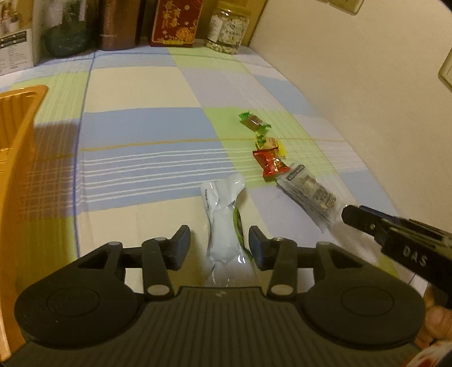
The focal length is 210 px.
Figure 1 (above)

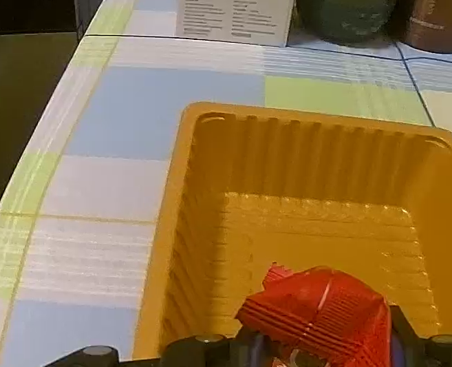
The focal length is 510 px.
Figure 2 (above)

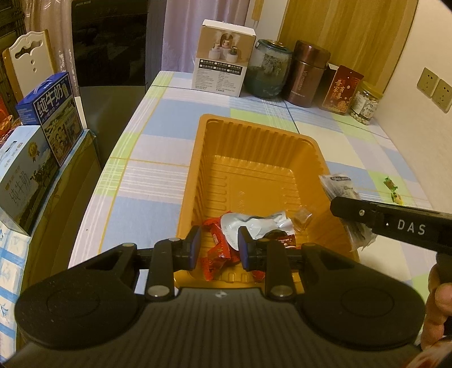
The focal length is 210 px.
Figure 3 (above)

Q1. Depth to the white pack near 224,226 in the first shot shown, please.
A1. The white pack near 224,226 in the first shot shown sits about 16.9 centimetres away.

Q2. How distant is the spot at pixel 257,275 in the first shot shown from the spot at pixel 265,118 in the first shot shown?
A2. I'd say 24.9 centimetres.

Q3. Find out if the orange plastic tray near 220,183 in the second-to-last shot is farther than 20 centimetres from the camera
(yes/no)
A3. Yes

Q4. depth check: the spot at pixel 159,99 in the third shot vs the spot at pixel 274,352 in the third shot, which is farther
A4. Farther: the spot at pixel 159,99 in the third shot

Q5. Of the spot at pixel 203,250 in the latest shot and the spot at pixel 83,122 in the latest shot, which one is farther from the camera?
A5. The spot at pixel 83,122 in the latest shot sits farther back.

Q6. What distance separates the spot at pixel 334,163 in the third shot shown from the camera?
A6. It's roughly 42.9 centimetres from the lens.

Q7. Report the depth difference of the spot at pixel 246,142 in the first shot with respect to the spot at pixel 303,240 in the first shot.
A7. It's 7.1 centimetres deeper.

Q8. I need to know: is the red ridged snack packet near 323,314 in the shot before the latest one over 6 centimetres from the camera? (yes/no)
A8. Yes

